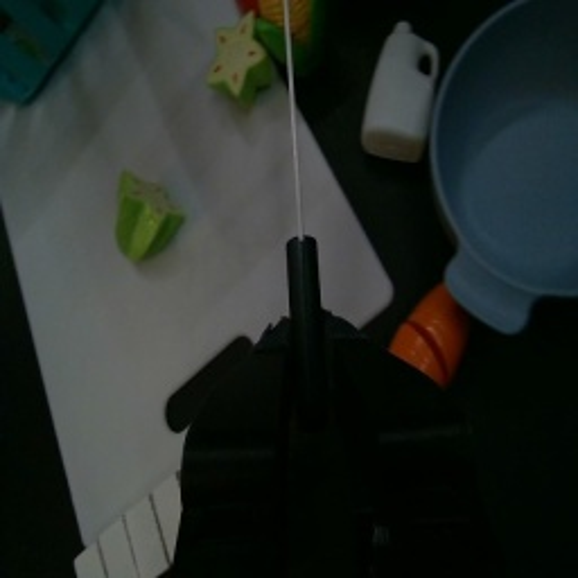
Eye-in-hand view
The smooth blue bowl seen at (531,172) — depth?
21.6 cm
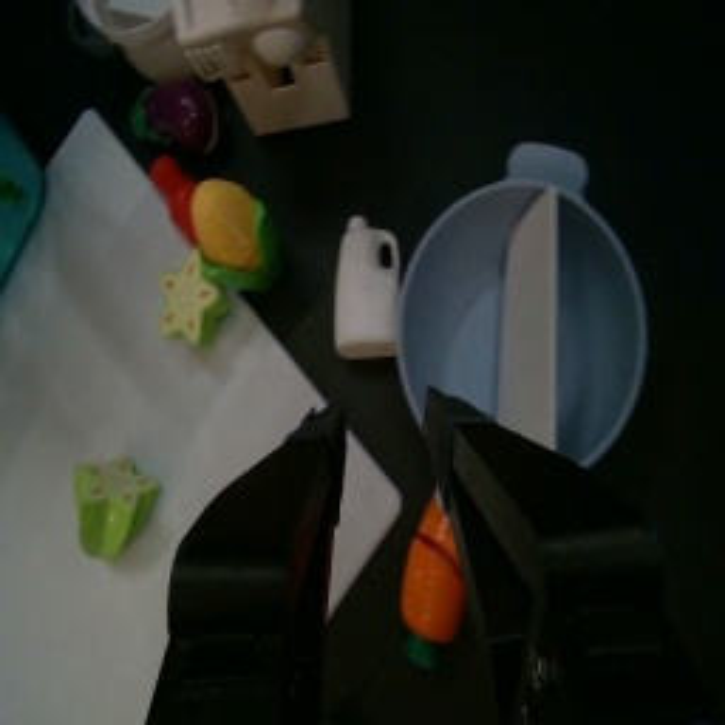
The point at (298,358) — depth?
30.8 cm
